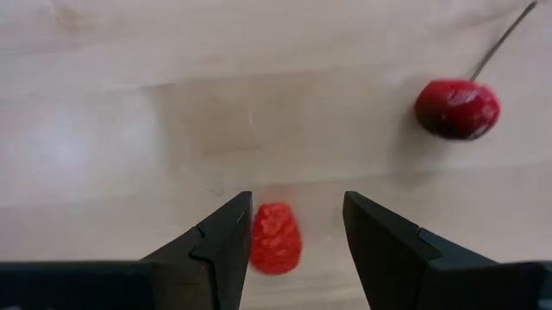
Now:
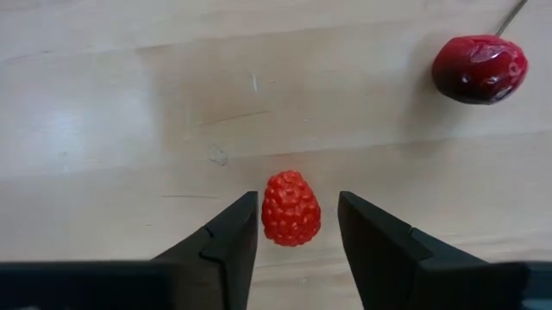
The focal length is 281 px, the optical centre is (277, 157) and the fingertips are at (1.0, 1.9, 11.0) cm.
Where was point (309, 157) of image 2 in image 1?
[300, 187]
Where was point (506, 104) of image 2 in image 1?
[485, 140]
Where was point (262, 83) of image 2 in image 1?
[258, 119]
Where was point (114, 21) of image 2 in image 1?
[121, 62]
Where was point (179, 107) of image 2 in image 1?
[180, 141]
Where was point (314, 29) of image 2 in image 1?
[306, 71]
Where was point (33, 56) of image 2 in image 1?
[41, 92]
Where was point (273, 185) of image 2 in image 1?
[261, 215]
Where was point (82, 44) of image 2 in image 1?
[89, 82]
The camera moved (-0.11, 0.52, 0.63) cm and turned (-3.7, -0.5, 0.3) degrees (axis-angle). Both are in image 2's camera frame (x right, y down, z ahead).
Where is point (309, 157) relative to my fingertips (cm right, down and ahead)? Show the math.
Same point in image 1: (300, 187)
Lens distortion: small
With the camera's turn undone = (300, 187) rotated by (3.7, 0.5, -0.3) degrees = (302, 169)
Shift in y = 169 − 157 = 12 px
Pixels from centre = 169 − 157 = 12 px
Depth = (focal length × move down − pixels from centre × move ahead) / shift = (281 × 0.52 − 12 × 0.63) / 12 = (146.12 − 7.56) / 12 = 138.56 / 12 = 11.5 cm
Right of the camera = (x − centre x) × depth / focal length = (309 − 277) × 11.5 / 281 = 1.3 cm
Down from the camera = (y − centre y) × depth / focal length = (157 − 157) × 11.5 / 281 = 0.0 cm
Offset = (right, down, depth) − fingertips = (1.3, 0.0, 11.5) − (1.0, 1.9, 11.0) = (0.3, -1.9, 0.5) cm
Between the fingers? maybe
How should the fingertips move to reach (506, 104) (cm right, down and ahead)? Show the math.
Same point in image 1: (485, 140)
Lens distortion: small
With the camera's turn undone = (485, 140) rotated by (3.7, 0.5, -0.3) degrees = (490, 120)
Shift in x = 490 − 506 = -16 px
Pixels from centre = 490 − 277 = 213 px
Depth = (focal length × move right − pixels from centre × move ahead) / shift = (281 × (-0.11) − 213 × 0.63) / (-16) = (-30.91 − 134.19) / (-16) = -165.1 / (-16) = 10.3 cm
Right of the camera = (x − centre x) × depth / focal length = (506 − 277) × 10.3 / 281 = 8.4 cm
Down from the camera = (y − centre y) × depth / focal length = (104 − 157) × 10.3 / 281 = -1.9 cm
Offset = (right, down, depth) − fingertips = (8.4, -1.9, 10.3) − (1.0, 1.9, 11.0) = (7.4, -3.8, -0.7) cm
Between the fingers? no
